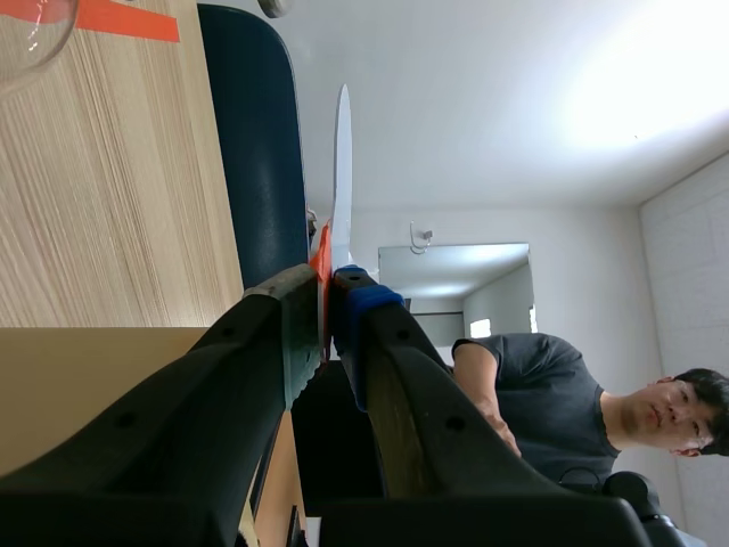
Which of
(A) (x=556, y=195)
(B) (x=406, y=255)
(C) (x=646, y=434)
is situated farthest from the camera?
(B) (x=406, y=255)

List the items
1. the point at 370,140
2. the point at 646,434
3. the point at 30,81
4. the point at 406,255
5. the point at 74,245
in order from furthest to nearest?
1. the point at 406,255
2. the point at 370,140
3. the point at 646,434
4. the point at 74,245
5. the point at 30,81

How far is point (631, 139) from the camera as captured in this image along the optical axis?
1859 mm

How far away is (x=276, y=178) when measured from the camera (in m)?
0.582

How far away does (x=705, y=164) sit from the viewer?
208.4cm

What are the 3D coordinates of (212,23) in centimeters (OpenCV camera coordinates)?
(-17.0, -26.5, 47.1)

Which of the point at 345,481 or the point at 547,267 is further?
the point at 547,267

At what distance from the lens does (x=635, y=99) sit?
157.0 centimetres

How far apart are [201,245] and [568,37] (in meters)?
1.287

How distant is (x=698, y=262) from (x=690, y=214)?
0.245 meters

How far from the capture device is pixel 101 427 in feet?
0.201

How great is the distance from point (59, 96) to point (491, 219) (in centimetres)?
257.6

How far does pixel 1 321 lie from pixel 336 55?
1320mm

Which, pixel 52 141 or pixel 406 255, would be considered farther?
pixel 406 255

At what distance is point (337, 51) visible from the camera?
4.326 feet

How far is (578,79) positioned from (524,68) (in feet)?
0.660

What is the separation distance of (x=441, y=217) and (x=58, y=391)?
2.598 meters

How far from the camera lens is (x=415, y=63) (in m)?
1.377

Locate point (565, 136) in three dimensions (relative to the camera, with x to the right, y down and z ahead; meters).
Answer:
(0.798, -0.556, 1.822)

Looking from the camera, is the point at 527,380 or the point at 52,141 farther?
the point at 527,380

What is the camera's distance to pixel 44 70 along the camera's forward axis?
233mm

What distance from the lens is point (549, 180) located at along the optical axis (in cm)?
226.8

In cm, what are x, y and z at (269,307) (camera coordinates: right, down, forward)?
(-2.2, 0.8, 9.6)
